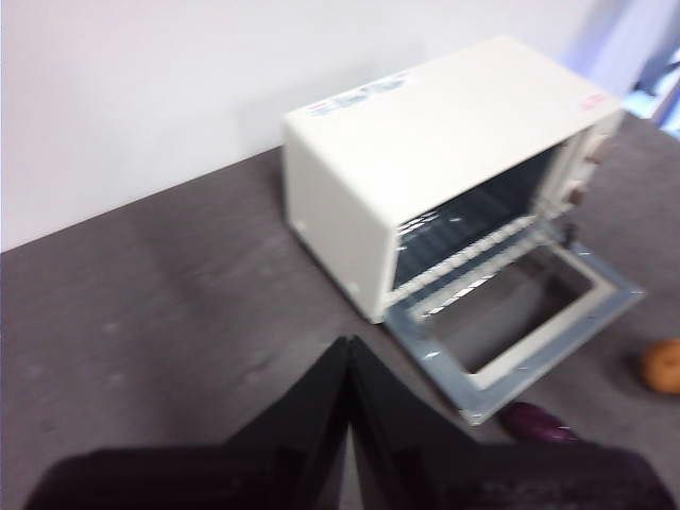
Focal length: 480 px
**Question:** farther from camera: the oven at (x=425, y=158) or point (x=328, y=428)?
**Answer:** oven at (x=425, y=158)

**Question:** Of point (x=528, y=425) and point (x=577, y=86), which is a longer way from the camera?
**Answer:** point (x=577, y=86)

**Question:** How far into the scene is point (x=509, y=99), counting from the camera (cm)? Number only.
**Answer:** 56.9

